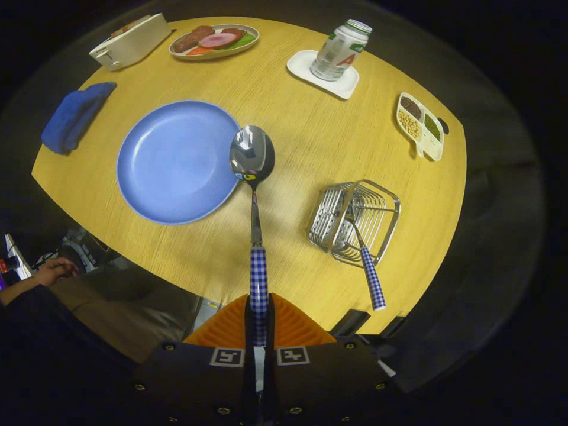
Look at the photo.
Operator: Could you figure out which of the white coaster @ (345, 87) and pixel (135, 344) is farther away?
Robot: That would be the white coaster @ (345, 87).
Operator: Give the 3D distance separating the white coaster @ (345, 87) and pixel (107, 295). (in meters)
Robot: Somewhere around 0.621m.
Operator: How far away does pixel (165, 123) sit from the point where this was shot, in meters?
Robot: Close to 0.224m.
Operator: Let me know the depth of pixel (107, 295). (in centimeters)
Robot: Roughly 21.8cm.
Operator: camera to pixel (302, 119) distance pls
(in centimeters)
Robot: Looks like 26.2cm.
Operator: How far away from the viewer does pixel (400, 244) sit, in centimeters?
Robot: Its depth is about 30.7cm.
